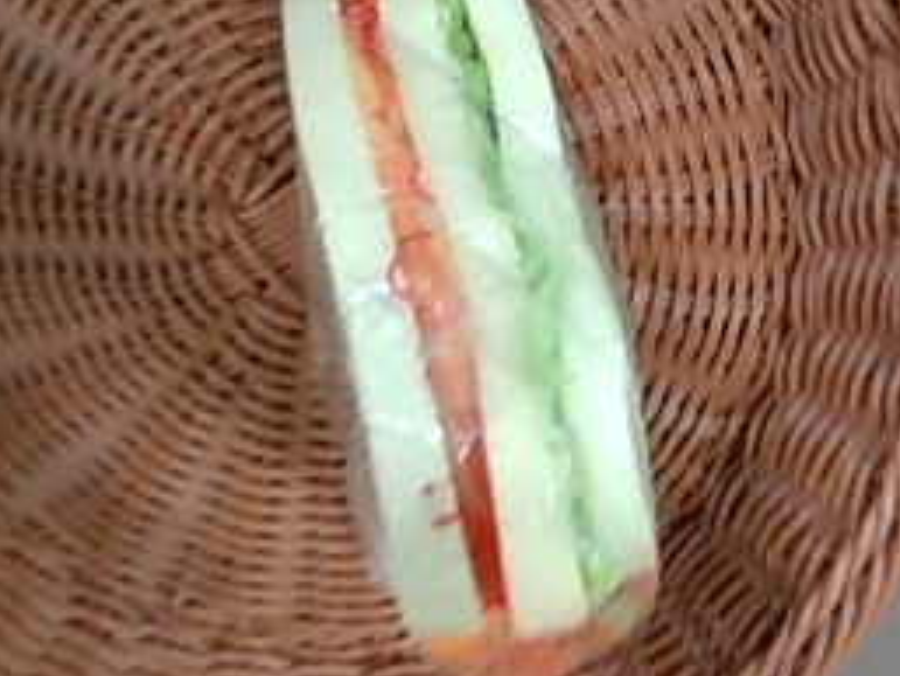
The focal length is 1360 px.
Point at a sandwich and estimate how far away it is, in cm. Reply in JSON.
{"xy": [471, 295], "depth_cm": 23.8}
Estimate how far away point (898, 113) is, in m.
0.281
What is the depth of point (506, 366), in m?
0.235
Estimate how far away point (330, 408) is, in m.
0.307
